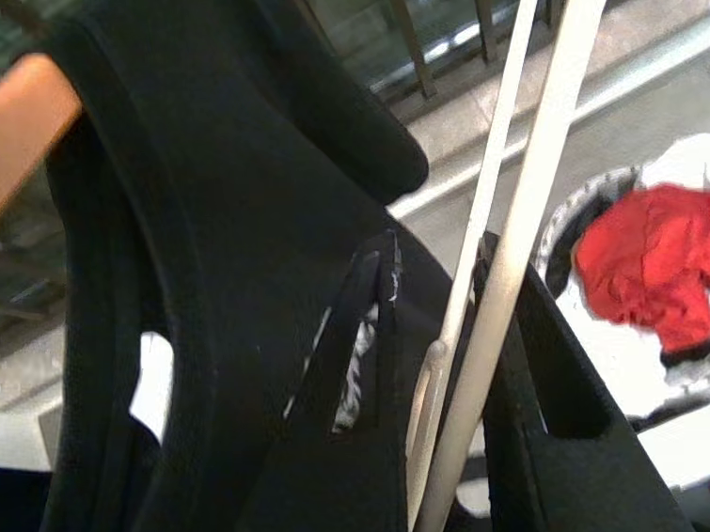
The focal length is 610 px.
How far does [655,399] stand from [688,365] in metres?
0.119

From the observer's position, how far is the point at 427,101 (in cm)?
113.1

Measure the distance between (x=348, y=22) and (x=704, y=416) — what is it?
83.0 cm

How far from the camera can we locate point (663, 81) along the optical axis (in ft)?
4.234

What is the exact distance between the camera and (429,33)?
101.0 cm

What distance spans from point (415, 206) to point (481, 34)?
0.395 meters

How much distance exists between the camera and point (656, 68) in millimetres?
1243

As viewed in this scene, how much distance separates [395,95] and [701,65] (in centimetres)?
69.9

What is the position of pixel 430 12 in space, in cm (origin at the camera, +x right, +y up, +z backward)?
(11.9, 39.8, -96.9)

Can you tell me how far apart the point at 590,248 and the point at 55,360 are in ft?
3.849

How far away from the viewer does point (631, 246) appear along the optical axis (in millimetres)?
892

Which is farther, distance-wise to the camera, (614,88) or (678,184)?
(614,88)

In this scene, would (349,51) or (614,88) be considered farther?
(614,88)

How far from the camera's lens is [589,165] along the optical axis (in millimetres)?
1322

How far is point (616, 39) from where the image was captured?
1.098 m

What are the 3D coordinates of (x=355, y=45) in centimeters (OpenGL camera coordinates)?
(0.2, 34.4, -96.8)

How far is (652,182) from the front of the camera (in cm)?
94.7

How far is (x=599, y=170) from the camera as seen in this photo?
1314 mm

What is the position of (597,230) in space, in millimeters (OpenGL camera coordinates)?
(378, 55, -943)

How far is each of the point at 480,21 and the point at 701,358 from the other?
65.6 centimetres
